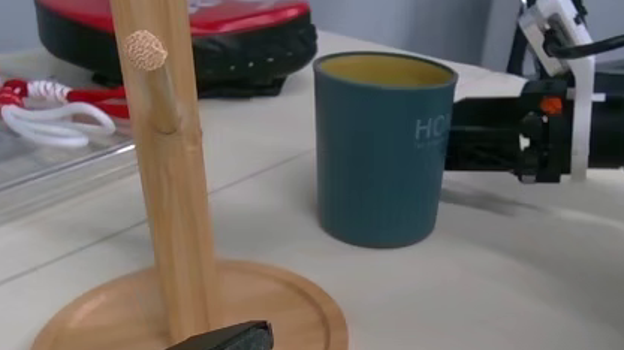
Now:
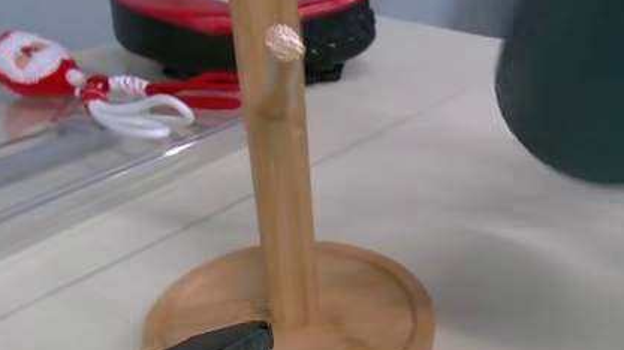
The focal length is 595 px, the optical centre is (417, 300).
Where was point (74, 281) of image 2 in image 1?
out of view
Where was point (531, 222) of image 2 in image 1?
[457, 243]
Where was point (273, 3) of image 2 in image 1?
[159, 11]
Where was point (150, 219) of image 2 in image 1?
[57, 232]
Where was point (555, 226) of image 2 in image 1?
[481, 248]
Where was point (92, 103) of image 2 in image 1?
[5, 109]
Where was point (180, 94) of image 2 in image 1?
[103, 103]
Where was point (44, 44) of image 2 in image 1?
out of view
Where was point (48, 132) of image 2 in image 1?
out of view
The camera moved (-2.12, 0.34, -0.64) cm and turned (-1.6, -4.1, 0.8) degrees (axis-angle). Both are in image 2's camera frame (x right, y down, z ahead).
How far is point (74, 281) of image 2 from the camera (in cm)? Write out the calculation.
Same point in image 1: out of view, so can't triangulate
Depth by eye ≈ 30.4 cm
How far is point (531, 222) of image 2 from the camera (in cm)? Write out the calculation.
Same point in image 1: (457, 243)
Lens distortion: small
Without the rotation = (457, 243) rotated by (1.6, 4.1, -0.8) degrees = (499, 225)
Shift in x = 499 - 531 = -32 px
Pixels from centre = 499 - 417 = 82 px
Depth = (focal length × move right - pixels from centre × move ahead) / shift = (595 × (-2.12) - 82 × (-0.64)) / (-32) = (-1261.4 - (-52.48)) / (-32) = -1208.92 / (-32) = 37.8 cm
